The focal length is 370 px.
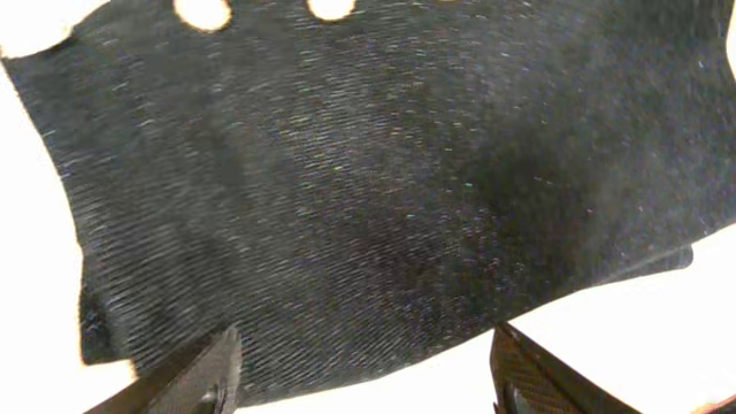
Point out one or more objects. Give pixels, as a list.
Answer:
- knit (380,183)

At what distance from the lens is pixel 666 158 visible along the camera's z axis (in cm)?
35.8

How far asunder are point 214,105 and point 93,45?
67 millimetres

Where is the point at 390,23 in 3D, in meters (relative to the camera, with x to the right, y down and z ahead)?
(0.015, -0.124, 0.250)

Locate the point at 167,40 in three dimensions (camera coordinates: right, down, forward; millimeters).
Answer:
(-115, -96, 211)

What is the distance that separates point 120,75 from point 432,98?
19.6 cm

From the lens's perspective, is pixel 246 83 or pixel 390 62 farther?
pixel 390 62

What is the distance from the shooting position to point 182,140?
8.71 inches

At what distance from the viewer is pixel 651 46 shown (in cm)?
32.8

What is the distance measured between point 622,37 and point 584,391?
0.36m

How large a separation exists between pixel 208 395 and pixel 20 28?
22.1 cm

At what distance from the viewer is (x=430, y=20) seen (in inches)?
10.19

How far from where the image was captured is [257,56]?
0.23m

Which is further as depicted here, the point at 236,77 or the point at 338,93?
the point at 338,93

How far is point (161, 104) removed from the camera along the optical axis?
0.22 m

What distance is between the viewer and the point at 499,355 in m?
0.09

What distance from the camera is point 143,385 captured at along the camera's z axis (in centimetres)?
6.1
